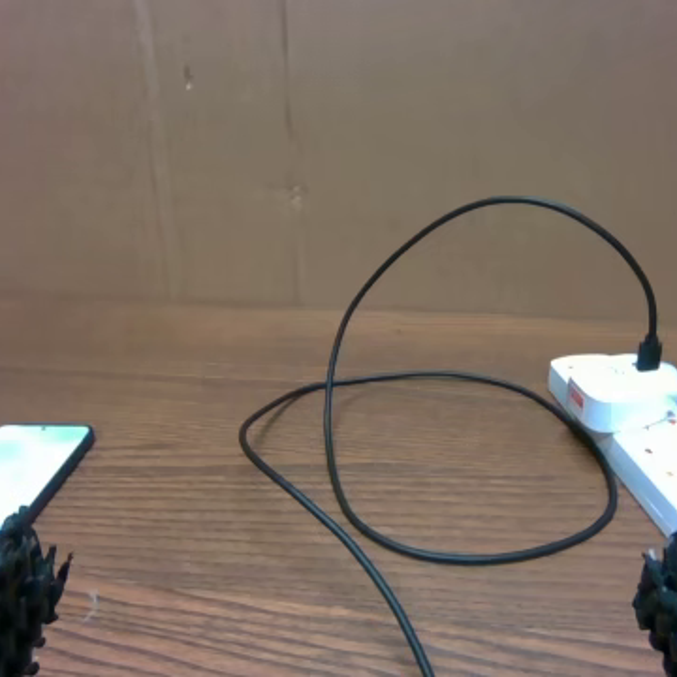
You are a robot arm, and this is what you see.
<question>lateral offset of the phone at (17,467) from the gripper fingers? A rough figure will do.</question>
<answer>23 centimetres left.</answer>
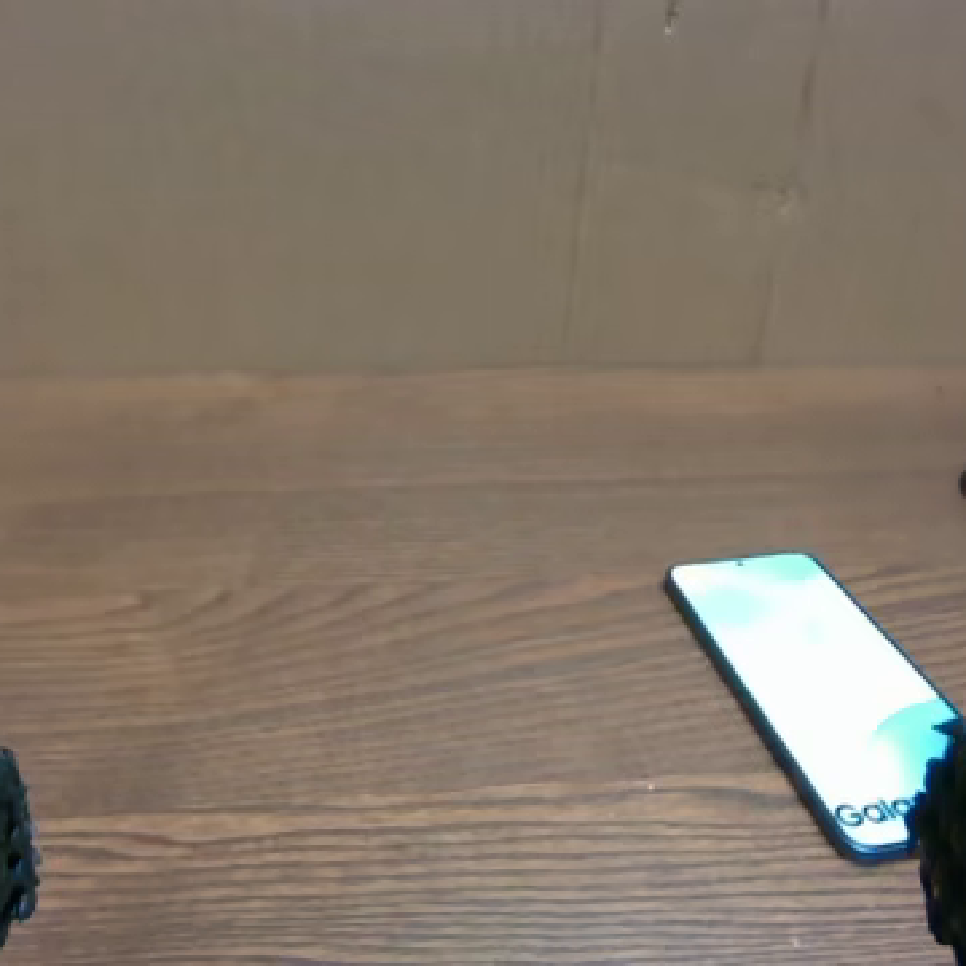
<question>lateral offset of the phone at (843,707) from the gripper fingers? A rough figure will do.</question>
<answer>15 centimetres right.</answer>
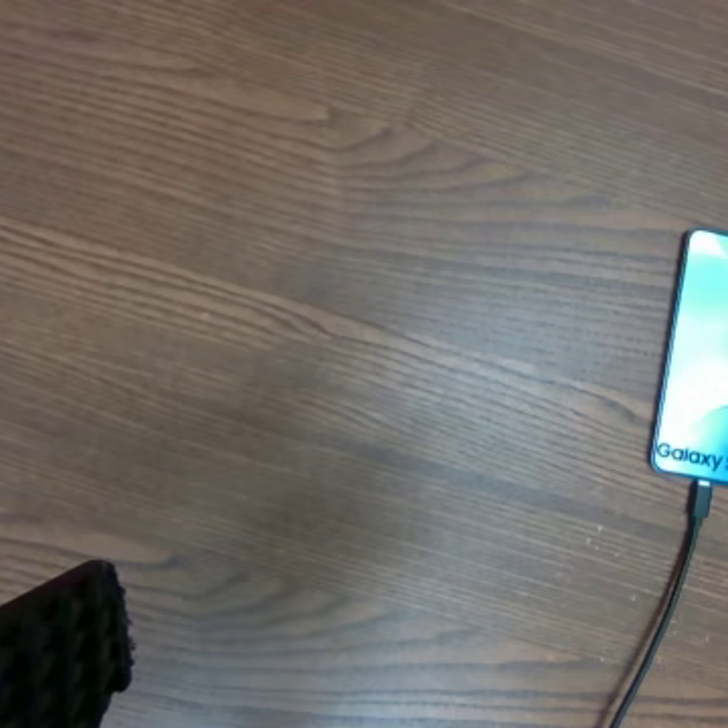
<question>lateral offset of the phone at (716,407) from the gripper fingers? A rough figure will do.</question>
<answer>17 centimetres right.</answer>
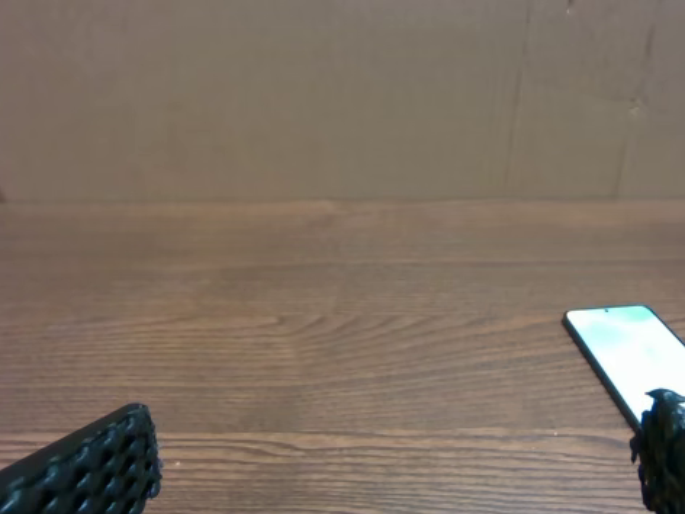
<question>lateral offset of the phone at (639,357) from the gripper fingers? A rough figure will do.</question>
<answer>19 centimetres right.</answer>
